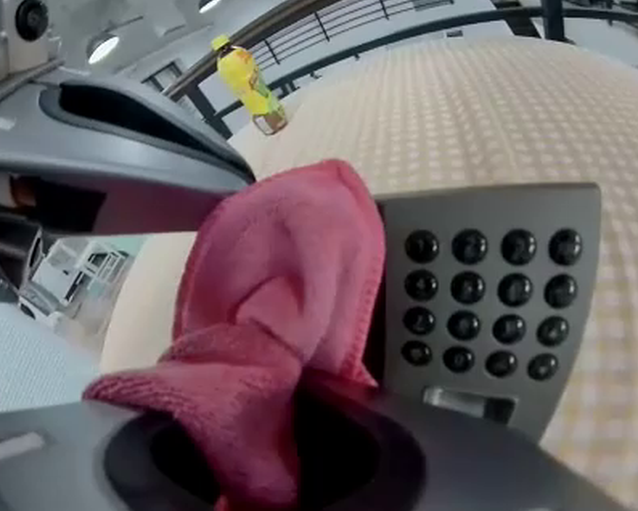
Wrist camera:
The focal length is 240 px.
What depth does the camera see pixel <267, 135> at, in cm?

Roughly 50 cm

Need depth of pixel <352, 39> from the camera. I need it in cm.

Roughly 534 cm

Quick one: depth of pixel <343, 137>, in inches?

Roughly 14 in

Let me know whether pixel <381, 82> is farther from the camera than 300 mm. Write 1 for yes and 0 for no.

1

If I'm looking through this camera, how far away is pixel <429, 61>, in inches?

Roughly 16 in

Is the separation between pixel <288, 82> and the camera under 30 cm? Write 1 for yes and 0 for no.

0

